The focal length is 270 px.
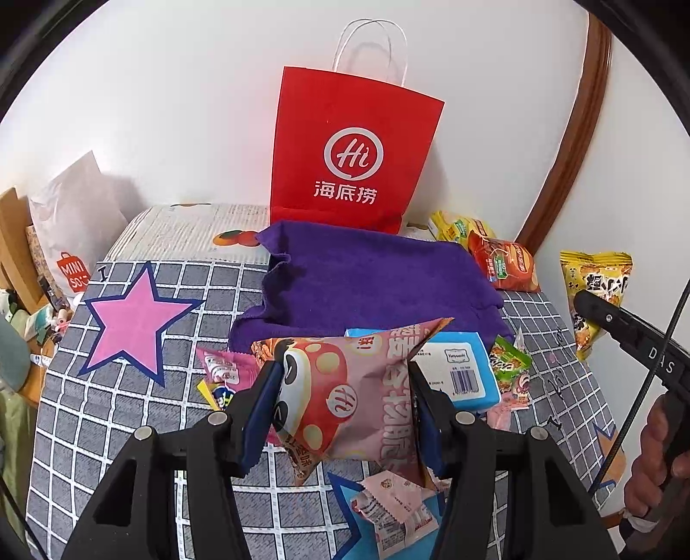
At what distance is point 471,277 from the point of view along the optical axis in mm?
399

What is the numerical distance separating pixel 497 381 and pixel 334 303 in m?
0.22

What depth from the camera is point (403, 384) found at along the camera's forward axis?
0.10m

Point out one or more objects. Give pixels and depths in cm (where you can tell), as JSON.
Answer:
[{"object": "blue box", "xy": [462, 371], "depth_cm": 23.0}, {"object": "yellow bag", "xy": [597, 293]}, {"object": "red paper bag", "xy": [352, 160], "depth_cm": 33.7}, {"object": "green sachet", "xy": [509, 362], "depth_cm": 25.7}, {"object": "pink mushroom-print snack bag", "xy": [345, 401], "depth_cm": 9.2}, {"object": "purple towel", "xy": [371, 276], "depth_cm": 38.6}]

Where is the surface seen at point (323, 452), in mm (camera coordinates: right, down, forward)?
(-6, 58, 89)

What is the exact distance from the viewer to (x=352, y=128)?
301 millimetres

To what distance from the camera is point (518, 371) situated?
239 millimetres

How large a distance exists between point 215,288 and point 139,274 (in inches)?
4.97

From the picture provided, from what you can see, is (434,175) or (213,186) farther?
(434,175)

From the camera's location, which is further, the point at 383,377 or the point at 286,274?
the point at 286,274

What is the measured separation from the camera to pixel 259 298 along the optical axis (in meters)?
0.32

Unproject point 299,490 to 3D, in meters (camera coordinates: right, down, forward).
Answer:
(-0.034, 0.160, 0.179)

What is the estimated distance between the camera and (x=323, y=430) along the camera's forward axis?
8.9 cm

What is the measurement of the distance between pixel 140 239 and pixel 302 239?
0.937ft

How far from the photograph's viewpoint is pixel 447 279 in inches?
16.54

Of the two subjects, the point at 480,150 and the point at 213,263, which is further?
the point at 480,150

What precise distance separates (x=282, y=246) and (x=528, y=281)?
0.47 meters

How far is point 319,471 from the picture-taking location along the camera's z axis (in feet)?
0.64
